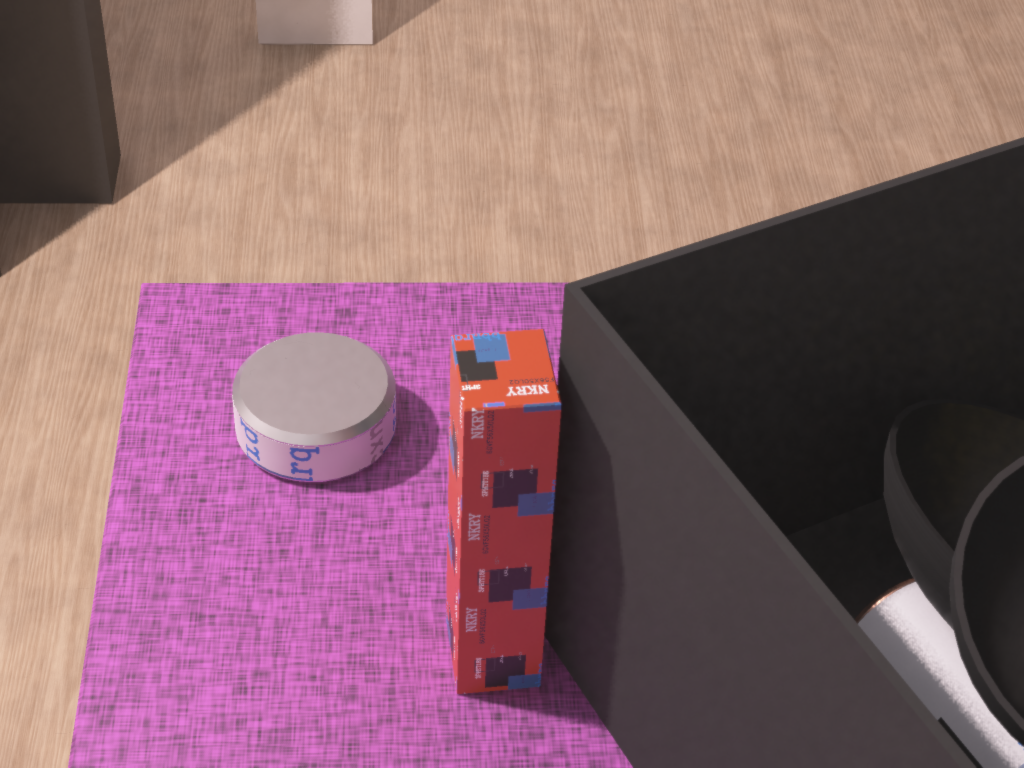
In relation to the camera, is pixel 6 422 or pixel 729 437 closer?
pixel 729 437

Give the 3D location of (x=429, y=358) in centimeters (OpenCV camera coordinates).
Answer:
(-4.6, -1.4, 104.5)

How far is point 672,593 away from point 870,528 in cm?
23.8

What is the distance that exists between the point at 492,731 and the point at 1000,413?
0.286 meters

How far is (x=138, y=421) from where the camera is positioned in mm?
1001

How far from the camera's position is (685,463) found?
2.319 feet

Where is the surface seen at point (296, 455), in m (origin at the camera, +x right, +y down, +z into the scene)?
(-0.110, 0.036, 0.955)

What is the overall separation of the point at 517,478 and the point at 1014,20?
6.838 feet

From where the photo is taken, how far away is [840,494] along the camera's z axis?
95.4 centimetres

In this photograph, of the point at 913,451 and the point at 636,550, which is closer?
the point at 636,550

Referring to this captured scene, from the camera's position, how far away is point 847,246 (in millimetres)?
823

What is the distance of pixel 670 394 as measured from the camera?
2.725ft

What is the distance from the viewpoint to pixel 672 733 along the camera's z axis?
0.799 m

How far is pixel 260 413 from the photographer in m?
0.959

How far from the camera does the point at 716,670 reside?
29.08 inches

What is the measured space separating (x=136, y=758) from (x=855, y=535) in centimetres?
37.3

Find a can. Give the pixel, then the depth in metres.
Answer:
[314, 407], 0.964 metres

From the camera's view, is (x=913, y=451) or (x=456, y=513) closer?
(x=456, y=513)
